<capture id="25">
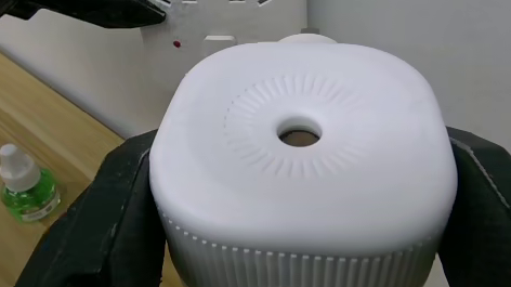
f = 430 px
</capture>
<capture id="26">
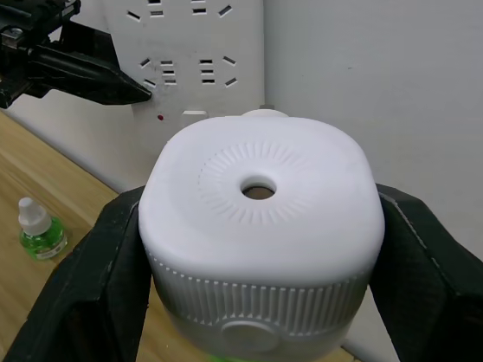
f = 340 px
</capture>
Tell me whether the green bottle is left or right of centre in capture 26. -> left
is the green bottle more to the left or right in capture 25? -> left
